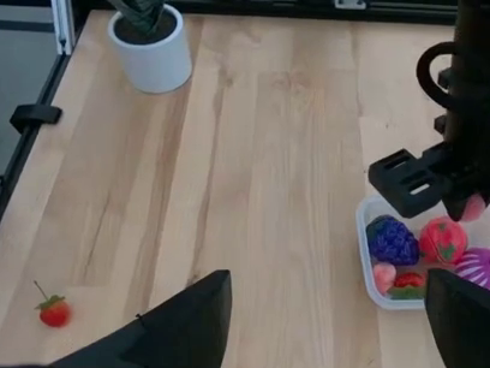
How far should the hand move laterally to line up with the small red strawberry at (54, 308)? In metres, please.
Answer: Left by 0.241 m.
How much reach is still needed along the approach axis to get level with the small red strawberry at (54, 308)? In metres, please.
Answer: About 0.226 m.
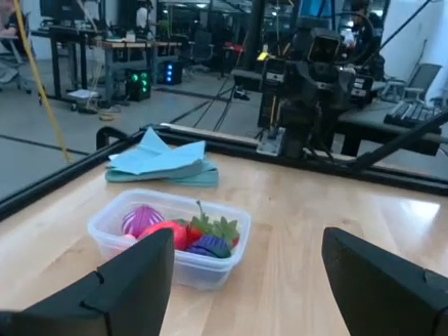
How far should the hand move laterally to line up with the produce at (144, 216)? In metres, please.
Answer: Left by 0.106 m.
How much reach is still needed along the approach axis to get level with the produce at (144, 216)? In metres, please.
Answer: About 0.276 m.
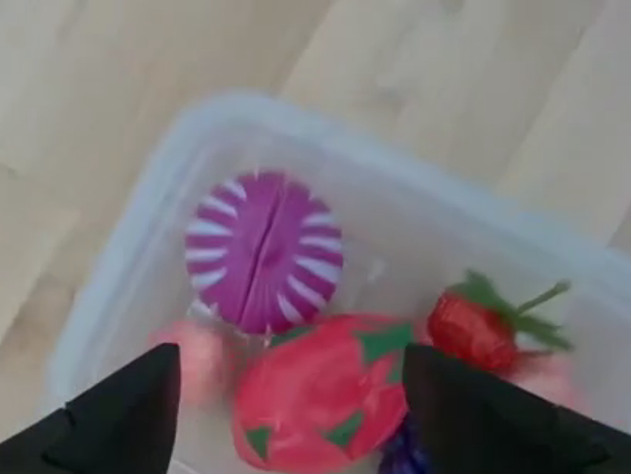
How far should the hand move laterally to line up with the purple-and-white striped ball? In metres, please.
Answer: Left by 0.007 m.
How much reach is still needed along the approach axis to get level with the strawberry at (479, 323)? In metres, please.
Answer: About 0.052 m.
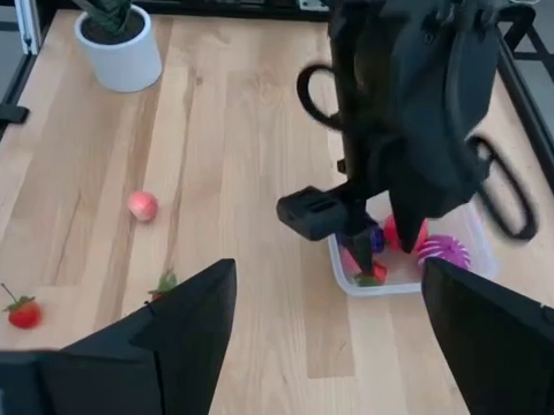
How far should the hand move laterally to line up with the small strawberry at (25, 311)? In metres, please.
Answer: Left by 0.269 m.
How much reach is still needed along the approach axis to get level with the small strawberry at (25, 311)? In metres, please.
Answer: About 0.204 m.
